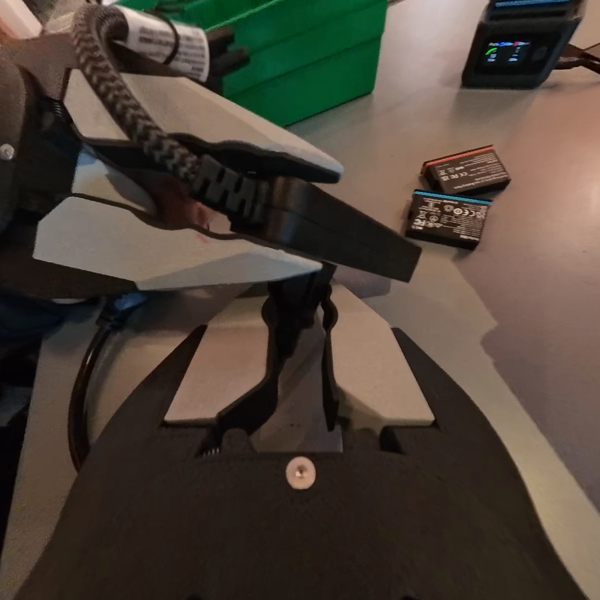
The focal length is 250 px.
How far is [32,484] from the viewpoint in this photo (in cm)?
17.8

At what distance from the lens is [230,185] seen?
3.13 inches

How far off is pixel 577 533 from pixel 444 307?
0.403 feet

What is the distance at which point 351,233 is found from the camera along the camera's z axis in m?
0.104

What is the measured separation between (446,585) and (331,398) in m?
0.039

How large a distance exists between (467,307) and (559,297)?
55 mm

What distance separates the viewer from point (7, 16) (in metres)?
3.015

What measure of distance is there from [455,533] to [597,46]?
0.460 metres

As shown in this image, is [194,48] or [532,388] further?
[532,388]

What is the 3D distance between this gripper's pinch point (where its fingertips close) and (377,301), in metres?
0.069

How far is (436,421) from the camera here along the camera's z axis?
0.063 metres

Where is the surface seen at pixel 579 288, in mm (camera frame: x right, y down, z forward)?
(182, -7, 163)

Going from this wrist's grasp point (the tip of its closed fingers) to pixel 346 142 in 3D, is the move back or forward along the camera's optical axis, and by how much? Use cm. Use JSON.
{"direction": "forward", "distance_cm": 11.7}

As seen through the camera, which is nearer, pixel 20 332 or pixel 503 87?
pixel 20 332

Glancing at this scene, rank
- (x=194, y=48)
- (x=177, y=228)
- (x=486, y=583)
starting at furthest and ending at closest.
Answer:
(x=194, y=48), (x=177, y=228), (x=486, y=583)

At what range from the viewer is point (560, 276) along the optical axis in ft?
0.555

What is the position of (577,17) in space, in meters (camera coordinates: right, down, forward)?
(0.225, -0.229, 0.204)

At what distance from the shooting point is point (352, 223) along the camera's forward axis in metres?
0.102

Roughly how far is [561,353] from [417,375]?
0.466 ft

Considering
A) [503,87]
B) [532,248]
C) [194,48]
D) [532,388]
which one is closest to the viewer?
[194,48]

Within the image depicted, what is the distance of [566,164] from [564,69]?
0.117 m

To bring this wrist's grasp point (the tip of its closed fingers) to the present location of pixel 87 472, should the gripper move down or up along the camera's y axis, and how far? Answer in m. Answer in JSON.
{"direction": "down", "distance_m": 0.050}

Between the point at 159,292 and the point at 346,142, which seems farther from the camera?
the point at 346,142

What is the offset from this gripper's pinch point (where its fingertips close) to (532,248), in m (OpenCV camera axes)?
(0.167, -0.023, 0.028)

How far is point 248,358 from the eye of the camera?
8.1cm

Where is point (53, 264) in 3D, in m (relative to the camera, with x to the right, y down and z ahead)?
(-0.087, -0.013, 0.089)

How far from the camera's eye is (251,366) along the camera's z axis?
7.8 centimetres
